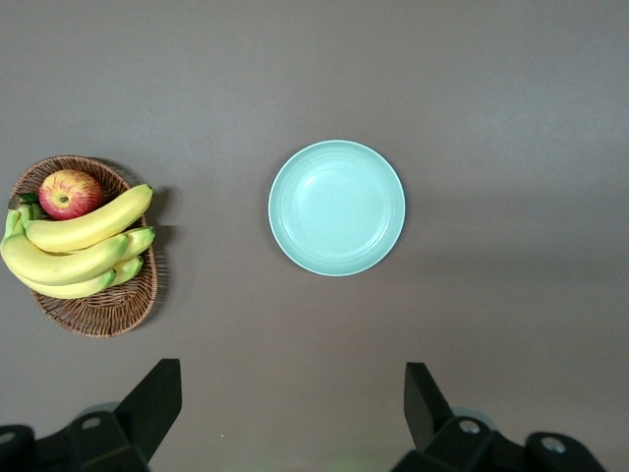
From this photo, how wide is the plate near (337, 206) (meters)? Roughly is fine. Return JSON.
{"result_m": 0.20}
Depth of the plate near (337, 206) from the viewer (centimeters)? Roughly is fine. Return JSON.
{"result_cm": 57}
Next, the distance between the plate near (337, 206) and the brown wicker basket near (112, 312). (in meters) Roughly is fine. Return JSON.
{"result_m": 0.40}
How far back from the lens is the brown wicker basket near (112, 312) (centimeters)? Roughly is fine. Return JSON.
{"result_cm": 61}
